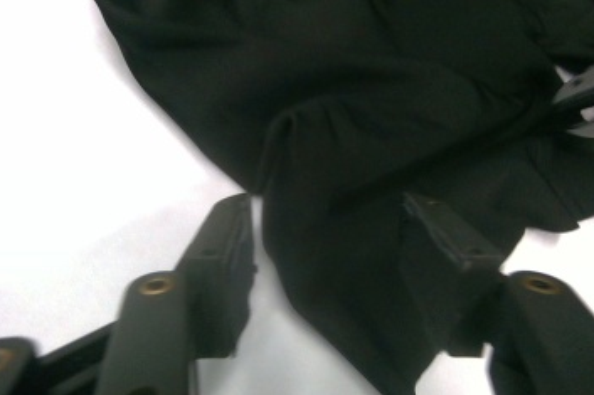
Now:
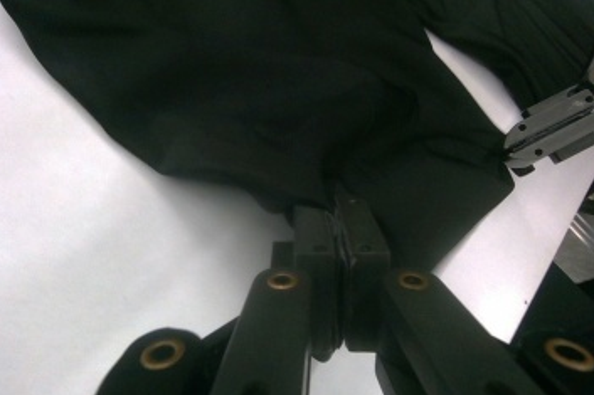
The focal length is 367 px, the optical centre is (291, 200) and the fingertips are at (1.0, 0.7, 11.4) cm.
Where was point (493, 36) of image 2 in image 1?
out of view
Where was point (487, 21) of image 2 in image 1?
[593, 34]
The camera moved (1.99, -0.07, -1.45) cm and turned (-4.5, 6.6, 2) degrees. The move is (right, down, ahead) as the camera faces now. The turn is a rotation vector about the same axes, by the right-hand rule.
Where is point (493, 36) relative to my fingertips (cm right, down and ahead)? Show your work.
Match in image 1: out of view, so can't triangulate
Estimated depth ≈ 23.8 cm
Right of the camera ≈ 13.3 cm
Down from the camera ≈ -10.8 cm
Offset = (right, down, depth) - fingertips = (13.3, -10.8, 23.8) - (1.0, 0.7, 11.4) = (12.3, -11.5, 12.4) cm
If I closed now, would that point be between the fingertips? no
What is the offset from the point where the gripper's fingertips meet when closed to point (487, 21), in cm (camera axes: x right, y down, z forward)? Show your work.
Match in image 1: (593, 34)
Lens distortion: small
Corrected for the turn = (593, 34) rotated by (4.5, -6.6, -2) degrees = (532, 4)
Disparity in x = 532 - 487 = 45 px
Pixels from centre = 532 - 291 = 241 px
Depth = (focal length · move right - pixels from centre · move ahead) / disparity = (367 · 1.99 - 241 · (-1.45)) / 45 = (730.33 - (-349.45)) / 45 = 1079.78 / 45 = 24.0 cm
Right of the camera ≈ 13.0 cm
Down from the camera ≈ -11.9 cm
Offset = (right, down, depth) - fingertips = (13.0, -11.9, 24.0) - (1.0, 0.7, 11.4) = (12.0, -12.6, 12.6) cm
If I closed now, would that point be between the fingertips? no
